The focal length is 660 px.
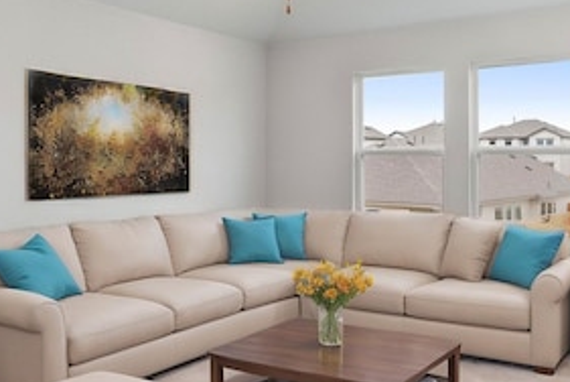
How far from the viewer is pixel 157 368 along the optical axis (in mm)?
3964

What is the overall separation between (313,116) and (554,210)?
2.38 m

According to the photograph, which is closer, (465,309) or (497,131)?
(465,309)

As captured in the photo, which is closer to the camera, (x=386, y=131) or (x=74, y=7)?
(x=74, y=7)

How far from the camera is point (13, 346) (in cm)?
350

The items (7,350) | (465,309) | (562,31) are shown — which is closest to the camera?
(7,350)

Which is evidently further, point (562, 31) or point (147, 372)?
point (562, 31)

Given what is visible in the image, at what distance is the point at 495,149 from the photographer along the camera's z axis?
565 centimetres

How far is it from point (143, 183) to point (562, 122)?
11.2 feet

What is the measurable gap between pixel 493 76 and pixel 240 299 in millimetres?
2889

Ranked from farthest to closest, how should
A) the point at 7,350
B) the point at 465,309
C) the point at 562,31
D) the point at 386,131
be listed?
the point at 386,131, the point at 562,31, the point at 465,309, the point at 7,350

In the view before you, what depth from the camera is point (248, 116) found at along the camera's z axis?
655cm

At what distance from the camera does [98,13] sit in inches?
194

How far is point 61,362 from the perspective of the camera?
11.1 feet

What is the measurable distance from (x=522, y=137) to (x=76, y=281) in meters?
3.70

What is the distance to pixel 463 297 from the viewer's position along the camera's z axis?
14.6ft

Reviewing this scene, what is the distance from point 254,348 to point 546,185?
10.3 ft

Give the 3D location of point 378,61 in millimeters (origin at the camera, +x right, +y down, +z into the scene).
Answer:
(859, -1195, 6123)

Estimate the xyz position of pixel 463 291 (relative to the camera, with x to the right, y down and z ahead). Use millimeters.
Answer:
(1207, 680, 4531)

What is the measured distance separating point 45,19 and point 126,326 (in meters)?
2.27

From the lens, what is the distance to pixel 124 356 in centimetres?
373

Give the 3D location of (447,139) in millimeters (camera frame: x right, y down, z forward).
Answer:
(1416, -455, 5819)

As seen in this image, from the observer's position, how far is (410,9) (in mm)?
5571
